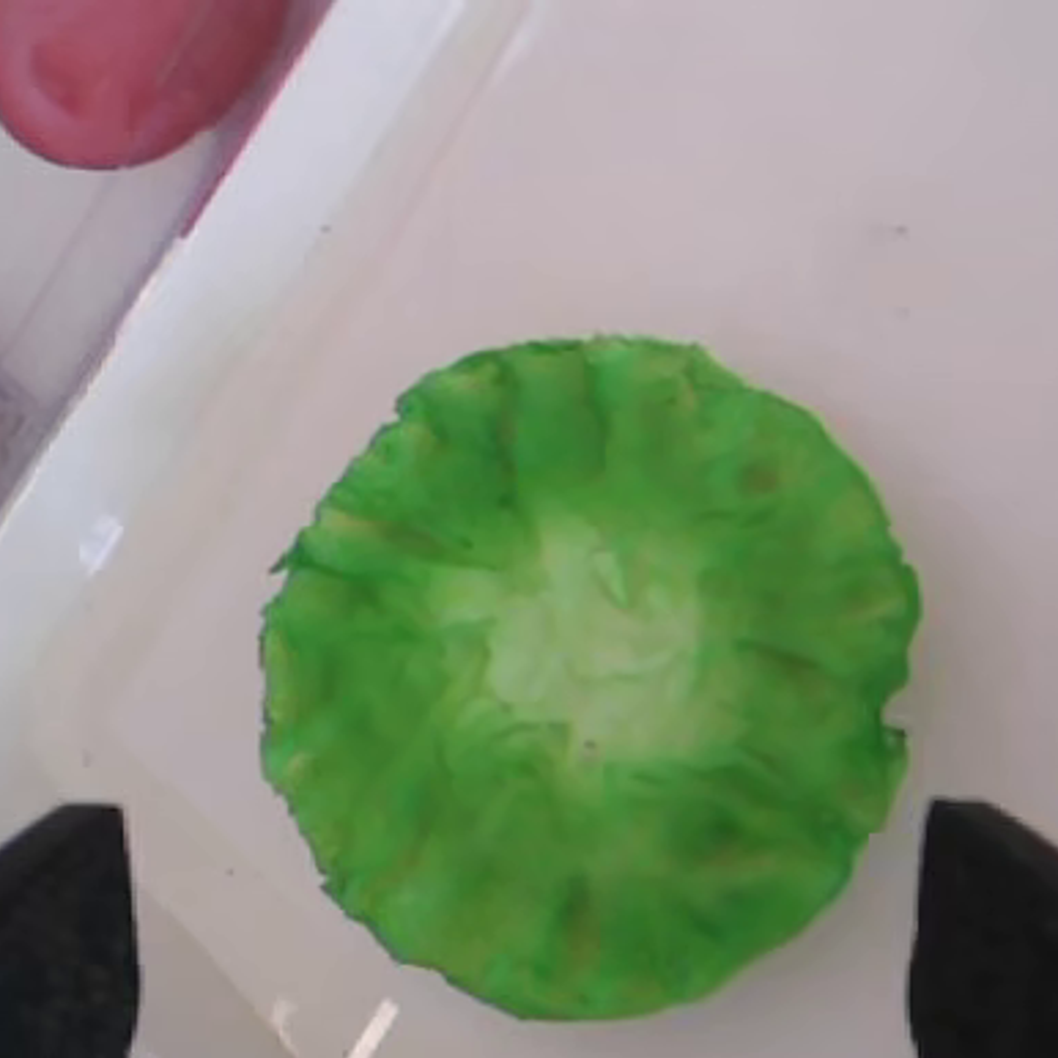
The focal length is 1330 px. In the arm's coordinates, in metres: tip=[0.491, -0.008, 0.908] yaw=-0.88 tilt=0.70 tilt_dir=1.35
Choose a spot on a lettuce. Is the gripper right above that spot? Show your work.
Lettuce: pixel (593, 672)
Where the gripper would land: (807, 868)
Error right in the picture ≈ -0.038 m
Error up in the picture ≈ 0.033 m
Picture right, in the arm's axes = (cos(yaw), sin(yaw)) = (cos(-0.88), sin(-0.88)) = (0.637, -0.771)
Picture up, in the arm's axes = (-sin(yaw), cos(yaw)) = (0.771, 0.637)
Move = error right × picture right + error up × picture up = -0.038 × (0.637, -0.771) + 0.033 × (0.771, 0.637) = (0.001, 0.050) m
Goal = tip + move = (0.491, -0.008) + (0.001, 0.050) = (0.492, 0.042) m
Length of the move = √(0.001² + 0.050²) = 0.050 m
Lined up (within 0.02 m)? 0.050 ≥ 0.02, so no
